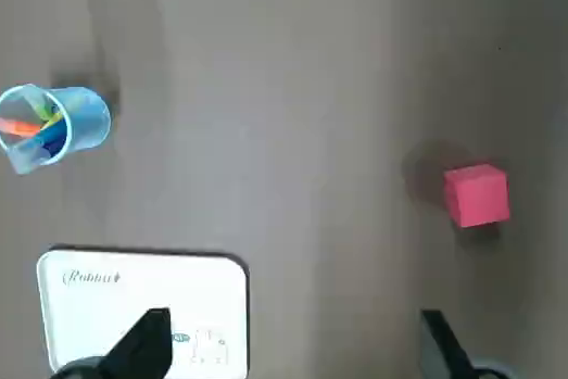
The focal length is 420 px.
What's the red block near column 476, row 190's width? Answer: 8.1 cm.
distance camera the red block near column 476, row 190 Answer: 51.5 cm.
